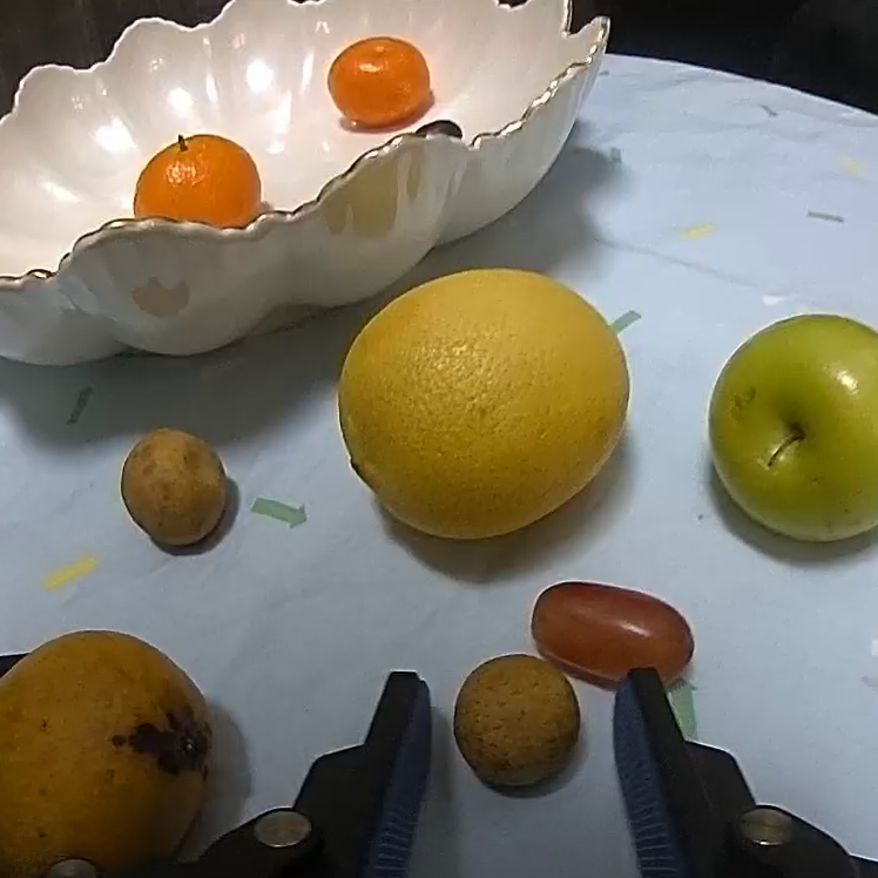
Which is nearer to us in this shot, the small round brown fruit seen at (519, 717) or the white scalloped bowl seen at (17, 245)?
the small round brown fruit

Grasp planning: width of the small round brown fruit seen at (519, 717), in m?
0.02 meters

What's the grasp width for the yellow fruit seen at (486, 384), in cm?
6 centimeters

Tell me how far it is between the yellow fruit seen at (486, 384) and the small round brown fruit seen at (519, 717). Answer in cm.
6 centimeters

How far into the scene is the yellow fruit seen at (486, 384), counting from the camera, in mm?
125 millimeters

